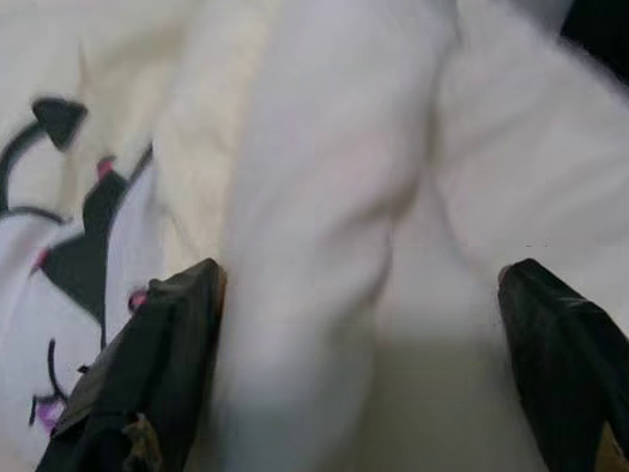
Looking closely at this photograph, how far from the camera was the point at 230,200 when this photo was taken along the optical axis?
11.8 cm

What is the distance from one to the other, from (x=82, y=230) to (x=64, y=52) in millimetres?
64

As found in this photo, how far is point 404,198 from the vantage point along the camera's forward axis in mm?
105

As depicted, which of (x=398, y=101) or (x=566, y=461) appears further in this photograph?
(x=398, y=101)

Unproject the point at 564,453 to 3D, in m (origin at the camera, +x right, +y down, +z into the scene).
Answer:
(0.039, 0.034, 0.077)

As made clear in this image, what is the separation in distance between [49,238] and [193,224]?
0.068 m

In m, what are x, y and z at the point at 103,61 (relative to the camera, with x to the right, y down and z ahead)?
(-0.076, -0.062, 0.172)

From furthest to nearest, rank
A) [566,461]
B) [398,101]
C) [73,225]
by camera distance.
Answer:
[73,225], [398,101], [566,461]

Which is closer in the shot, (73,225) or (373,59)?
(373,59)

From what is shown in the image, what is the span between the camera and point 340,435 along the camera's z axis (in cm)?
8.1

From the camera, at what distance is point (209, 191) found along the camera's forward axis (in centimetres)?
12.3

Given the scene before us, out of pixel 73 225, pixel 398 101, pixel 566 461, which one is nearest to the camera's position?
pixel 566 461

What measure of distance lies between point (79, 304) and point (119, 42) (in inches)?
3.71

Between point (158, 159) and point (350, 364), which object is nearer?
point (350, 364)

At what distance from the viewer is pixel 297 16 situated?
0.134m

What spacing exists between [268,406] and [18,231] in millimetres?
122

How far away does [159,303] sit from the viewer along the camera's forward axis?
8.0 centimetres

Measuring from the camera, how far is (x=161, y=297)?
0.267 feet

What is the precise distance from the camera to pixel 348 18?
0.126m

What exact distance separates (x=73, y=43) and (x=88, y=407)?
0.149m

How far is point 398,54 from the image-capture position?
0.393 feet

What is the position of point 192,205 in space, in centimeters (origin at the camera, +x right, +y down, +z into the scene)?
(-3.1, -0.8, 12.2)

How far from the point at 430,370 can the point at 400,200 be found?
0.035 meters
